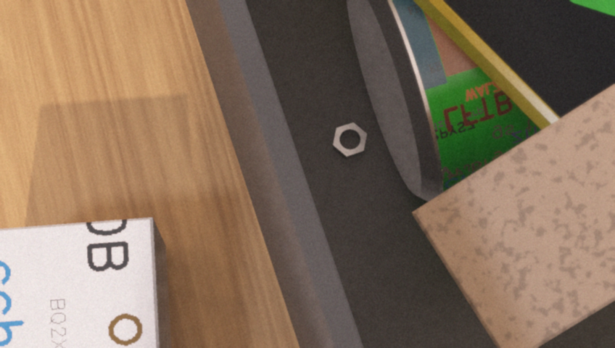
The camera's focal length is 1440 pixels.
Of the point at [584, 228] and the point at [360, 286], the more distant from the viewpoint is the point at [360, 286].
Of the point at [514, 120] and the point at [331, 180], the more distant from the viewpoint is the point at [331, 180].
The camera is separated from the nut near [349, 130] by 0.450 metres.
The distance from the camera to the point at [22, 134] comes out to 0.456 metres.
The distance between the lens and the point at [43, 249] is 0.405 metres.
The segment joining the point at [22, 134] and the nut near [349, 130] has a length of 0.103 metres.
The point at [336, 13] sits 0.463 metres from the camera.
